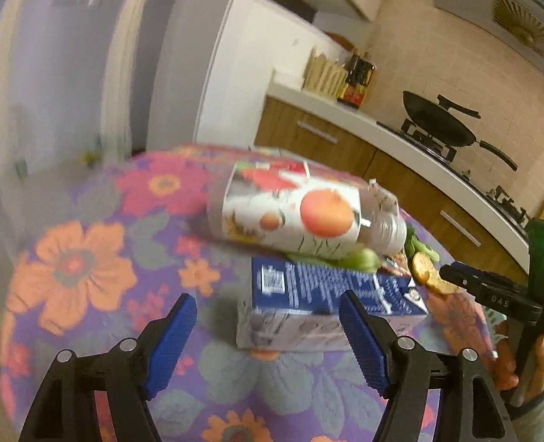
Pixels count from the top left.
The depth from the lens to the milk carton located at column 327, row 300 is 12.9 cm.
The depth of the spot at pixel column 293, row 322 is 12.2 cm.
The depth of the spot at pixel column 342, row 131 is 61.5 cm.
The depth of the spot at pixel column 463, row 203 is 44.4 cm.
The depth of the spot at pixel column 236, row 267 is 20.3 cm.
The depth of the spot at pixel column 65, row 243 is 15.9 cm.
